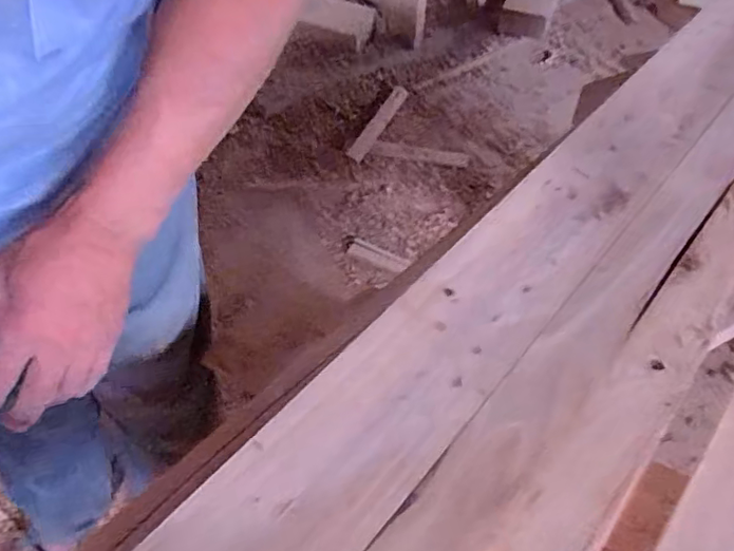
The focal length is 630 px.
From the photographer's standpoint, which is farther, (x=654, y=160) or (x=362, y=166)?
(x=362, y=166)

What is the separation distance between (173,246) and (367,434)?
10.08 inches

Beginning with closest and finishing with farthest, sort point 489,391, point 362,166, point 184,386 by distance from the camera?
1. point 489,391
2. point 184,386
3. point 362,166

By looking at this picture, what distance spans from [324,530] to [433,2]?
7.423 ft

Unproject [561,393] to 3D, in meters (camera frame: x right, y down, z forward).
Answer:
(0.159, 0.097, 0.518)

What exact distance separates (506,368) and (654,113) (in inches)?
18.59

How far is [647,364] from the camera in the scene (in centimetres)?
54.5

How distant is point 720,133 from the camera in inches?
31.94

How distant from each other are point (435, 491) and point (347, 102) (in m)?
1.681

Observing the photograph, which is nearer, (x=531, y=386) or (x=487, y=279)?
(x=531, y=386)

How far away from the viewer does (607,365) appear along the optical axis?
54.1cm

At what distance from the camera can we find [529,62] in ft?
7.650

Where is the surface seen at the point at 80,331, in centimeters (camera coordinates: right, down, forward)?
(-19.9, 4.0, 43.2)

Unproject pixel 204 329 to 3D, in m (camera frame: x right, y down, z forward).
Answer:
(-0.184, 0.062, 0.705)

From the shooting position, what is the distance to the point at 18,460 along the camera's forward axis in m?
0.904

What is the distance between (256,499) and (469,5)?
223.3cm

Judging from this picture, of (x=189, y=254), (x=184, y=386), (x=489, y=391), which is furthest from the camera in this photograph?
(x=184, y=386)

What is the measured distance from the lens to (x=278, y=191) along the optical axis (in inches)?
66.39

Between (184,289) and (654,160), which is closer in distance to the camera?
(184,289)

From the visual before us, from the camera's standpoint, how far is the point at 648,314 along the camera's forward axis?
58.6cm

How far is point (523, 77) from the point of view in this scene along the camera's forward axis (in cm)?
227.6

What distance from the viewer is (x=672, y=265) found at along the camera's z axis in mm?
636

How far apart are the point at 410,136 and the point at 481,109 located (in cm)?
33.0
